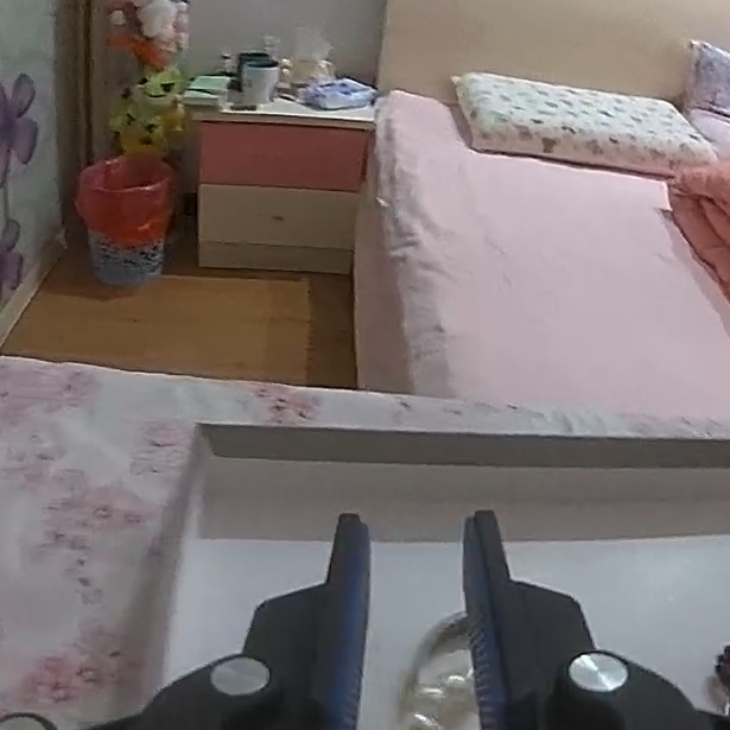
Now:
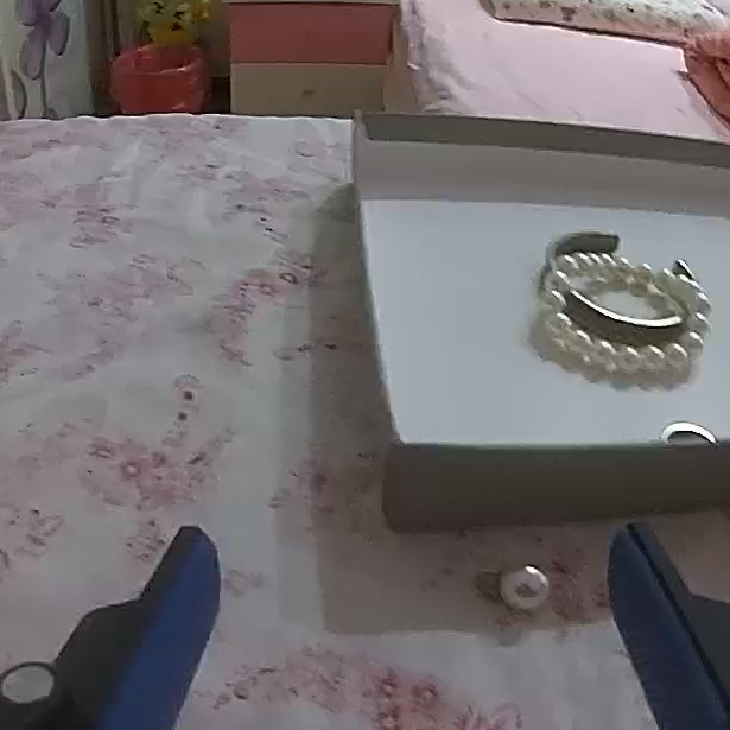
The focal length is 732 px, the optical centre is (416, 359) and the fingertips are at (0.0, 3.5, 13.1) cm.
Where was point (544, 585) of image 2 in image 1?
out of view
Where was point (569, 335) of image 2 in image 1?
out of view
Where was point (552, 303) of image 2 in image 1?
out of view
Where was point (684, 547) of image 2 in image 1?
out of view
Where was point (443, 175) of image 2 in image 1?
[309, 495]
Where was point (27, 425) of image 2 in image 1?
out of view
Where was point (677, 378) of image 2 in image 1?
out of view
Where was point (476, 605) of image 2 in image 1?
out of view
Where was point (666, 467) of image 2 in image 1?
out of view
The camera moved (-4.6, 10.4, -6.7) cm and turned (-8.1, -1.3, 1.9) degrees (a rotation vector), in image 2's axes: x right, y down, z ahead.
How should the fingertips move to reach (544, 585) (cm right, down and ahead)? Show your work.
In image 1: out of view, so can't triangulate
Depth by eye ≈ 17.9 cm
Right of the camera ≈ 3.3 cm
Down from the camera ≈ 5.8 cm
From the fingertips = (right, down, depth) − fingertips = (3.3, 5.8, 17.9) − (0.0, 3.5, 13.1) = (3.3, 2.3, 4.8) cm
Would closing now pinch that exact spot? no
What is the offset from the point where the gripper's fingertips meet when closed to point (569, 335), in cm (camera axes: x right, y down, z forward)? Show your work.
In image 1: out of view, so can't triangulate
Depth by eye ≈ 25.8 cm
Right of the camera = (x − centre x) × depth ÷ focal length = (569 − 416) × 25.8 ÷ 732 = 5.4 cm
Down from the camera = (y − centre y) × depth ÷ focal length = (335 − 359) × 25.8 ÷ 732 = -0.8 cm
From the fingertips = (right, down, depth) − fingertips = (5.4, -0.8, 25.8) − (0.0, 3.5, 13.1) = (5.4, -4.3, 12.7) cm
Would closing now pinch that exact spot? no
